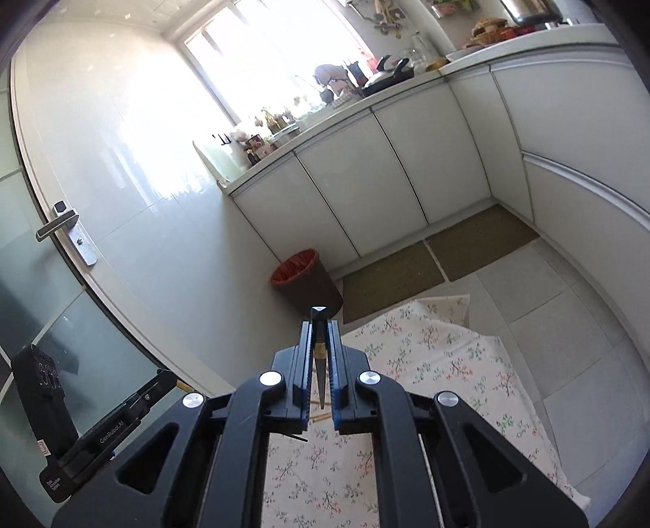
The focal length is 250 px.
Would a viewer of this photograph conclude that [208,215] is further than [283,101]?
No

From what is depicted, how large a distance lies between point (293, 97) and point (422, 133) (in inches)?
38.13

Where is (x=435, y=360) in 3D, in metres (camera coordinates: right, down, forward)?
(0.241, 0.193, 0.464)

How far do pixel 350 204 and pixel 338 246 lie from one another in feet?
0.795

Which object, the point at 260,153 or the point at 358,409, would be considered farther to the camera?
the point at 260,153

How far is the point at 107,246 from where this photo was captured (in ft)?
1.681

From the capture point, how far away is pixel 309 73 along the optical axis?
1.335 m

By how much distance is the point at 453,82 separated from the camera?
0.735 m

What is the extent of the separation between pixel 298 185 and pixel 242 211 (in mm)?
334

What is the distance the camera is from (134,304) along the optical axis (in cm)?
44.6

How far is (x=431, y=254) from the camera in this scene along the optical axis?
3.775ft

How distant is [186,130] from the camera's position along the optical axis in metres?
1.024

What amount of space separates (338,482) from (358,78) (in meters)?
1.837

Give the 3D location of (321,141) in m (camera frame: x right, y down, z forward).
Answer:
(0.005, -0.564, 1.017)

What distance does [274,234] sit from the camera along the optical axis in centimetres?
129.8

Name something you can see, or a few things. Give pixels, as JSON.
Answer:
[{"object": "lever handle", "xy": [61, 226]}]

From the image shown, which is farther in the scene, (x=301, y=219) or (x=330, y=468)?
(x=301, y=219)

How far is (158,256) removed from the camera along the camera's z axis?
686mm
